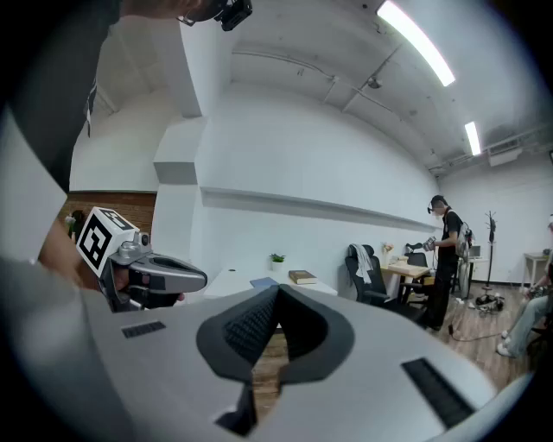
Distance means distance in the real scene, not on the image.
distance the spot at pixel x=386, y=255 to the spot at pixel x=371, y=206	0.8m.
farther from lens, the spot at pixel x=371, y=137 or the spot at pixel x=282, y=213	The spot at pixel x=371, y=137.
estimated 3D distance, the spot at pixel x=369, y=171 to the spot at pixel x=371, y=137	0.7m.
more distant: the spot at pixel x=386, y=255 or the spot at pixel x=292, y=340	The spot at pixel x=386, y=255.
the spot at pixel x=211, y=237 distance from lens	1.2m.
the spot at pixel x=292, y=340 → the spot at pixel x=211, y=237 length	1.3m.
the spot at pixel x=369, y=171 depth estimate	1.6m.
